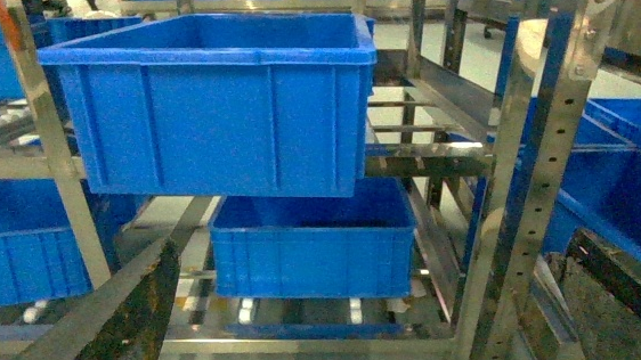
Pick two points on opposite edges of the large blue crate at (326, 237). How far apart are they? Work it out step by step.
Physical span ≈ 40.1 cm
Edges: (212, 240), (412, 236)
Span in pixels = √((412 − 212)² + (240 − 236)²) = 200 px
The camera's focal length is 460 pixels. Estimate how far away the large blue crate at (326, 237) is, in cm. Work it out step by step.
Distance from the camera = focal length × physical span / span in pixels = 460 × 40.1 / 200 = 92.2 cm
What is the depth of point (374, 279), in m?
0.964
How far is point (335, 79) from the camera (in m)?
0.471
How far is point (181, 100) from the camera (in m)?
0.480
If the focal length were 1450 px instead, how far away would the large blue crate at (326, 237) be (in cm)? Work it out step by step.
Distance from the camera = focal length × physical span / span in pixels = 1450 × 40.1 / 200 = 290.7 cm
